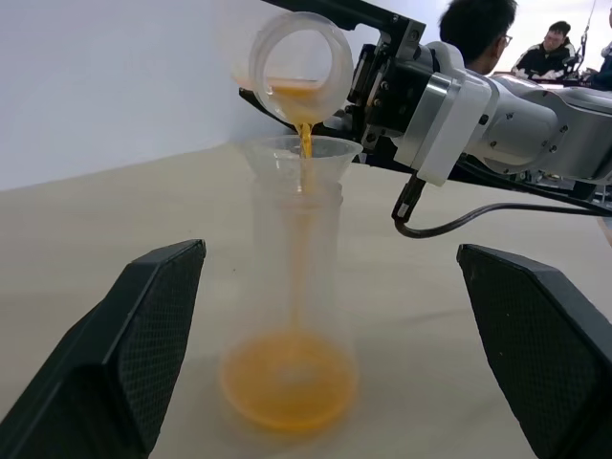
- the point at [556, 98] vs the point at [445, 151] nearer: point at [445, 151]
- the point at [573, 353] or the point at [439, 96] farther away: point at [439, 96]
- Euclidean distance the point at [187, 303] to the point at [466, 111] (mm): 164
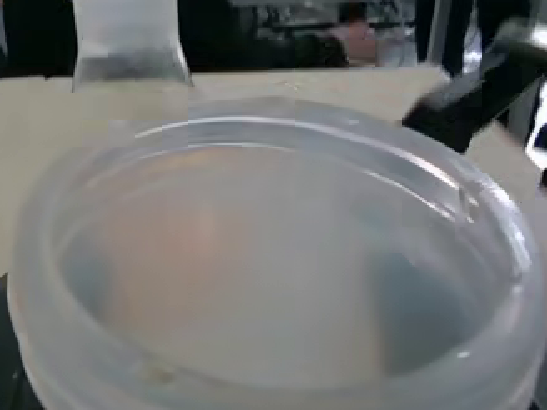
- the point at [351, 129] vs the point at [516, 42] nearer: point at [351, 129]
- Euclidean distance the point at [292, 154] to the point at [516, 42] (mm): 132
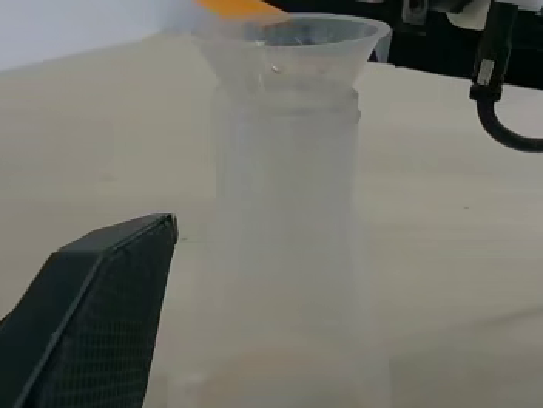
- the point at [151, 248] vs the point at [435, 3] nearer: point at [151, 248]
- Euclidean distance the point at [119, 227] to the point at [520, 5] (mm): 154
